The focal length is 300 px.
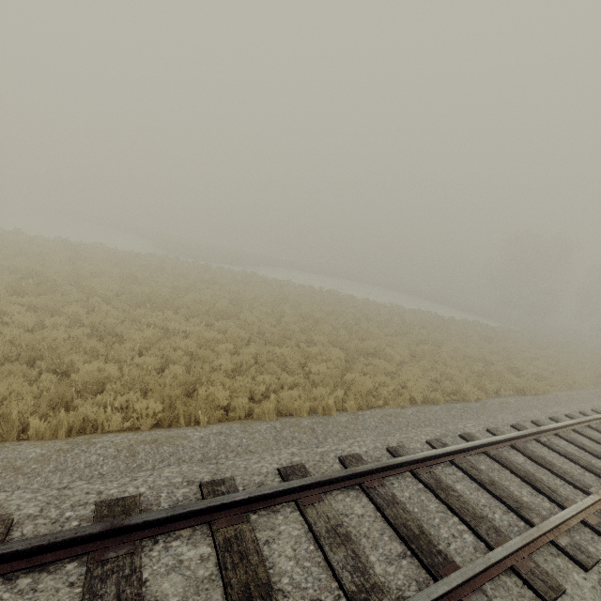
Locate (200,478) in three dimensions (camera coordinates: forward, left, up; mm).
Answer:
(3863, 1286, -2288)

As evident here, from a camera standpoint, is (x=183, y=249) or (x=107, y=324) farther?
(x=183, y=249)

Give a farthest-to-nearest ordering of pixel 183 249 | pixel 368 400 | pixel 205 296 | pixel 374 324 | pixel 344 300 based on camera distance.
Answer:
pixel 183 249 > pixel 344 300 > pixel 374 324 > pixel 205 296 > pixel 368 400

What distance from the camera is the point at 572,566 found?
384 cm

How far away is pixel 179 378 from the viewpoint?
21.6ft

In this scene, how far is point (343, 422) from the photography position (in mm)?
6242

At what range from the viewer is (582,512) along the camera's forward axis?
4.78 m

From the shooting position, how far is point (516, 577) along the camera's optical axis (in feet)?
11.5

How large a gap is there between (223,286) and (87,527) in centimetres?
1636

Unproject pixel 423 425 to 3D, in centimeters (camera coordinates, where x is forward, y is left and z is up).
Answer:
(685, -279, -286)

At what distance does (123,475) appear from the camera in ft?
12.4

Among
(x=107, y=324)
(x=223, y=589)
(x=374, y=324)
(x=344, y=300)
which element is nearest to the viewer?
(x=223, y=589)

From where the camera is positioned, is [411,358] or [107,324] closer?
[107,324]

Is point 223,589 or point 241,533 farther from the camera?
point 241,533

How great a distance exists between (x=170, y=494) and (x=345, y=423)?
3615 millimetres

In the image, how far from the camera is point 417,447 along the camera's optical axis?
5.68 metres

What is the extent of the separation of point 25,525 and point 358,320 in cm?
1588

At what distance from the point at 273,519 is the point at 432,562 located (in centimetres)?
184

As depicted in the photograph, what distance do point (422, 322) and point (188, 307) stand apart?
15.9 m

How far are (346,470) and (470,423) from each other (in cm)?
460

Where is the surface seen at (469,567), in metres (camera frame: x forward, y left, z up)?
(3.23, -1.81, -2.87)
